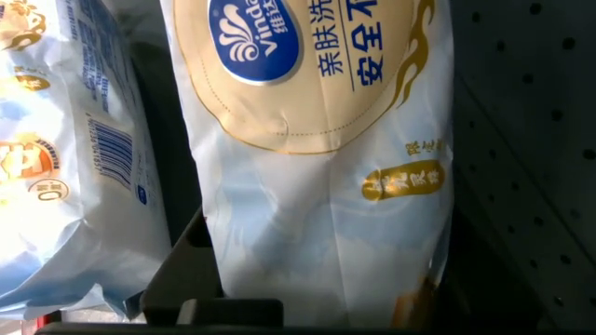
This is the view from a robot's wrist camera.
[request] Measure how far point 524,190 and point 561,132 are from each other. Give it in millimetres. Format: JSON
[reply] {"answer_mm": 47}
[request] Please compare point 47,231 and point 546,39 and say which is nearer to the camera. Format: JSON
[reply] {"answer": "point 47,231"}
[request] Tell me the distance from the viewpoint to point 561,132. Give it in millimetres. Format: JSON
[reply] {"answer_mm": 173}
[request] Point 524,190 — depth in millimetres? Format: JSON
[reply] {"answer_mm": 205}
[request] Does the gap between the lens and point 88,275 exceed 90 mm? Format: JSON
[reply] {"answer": true}
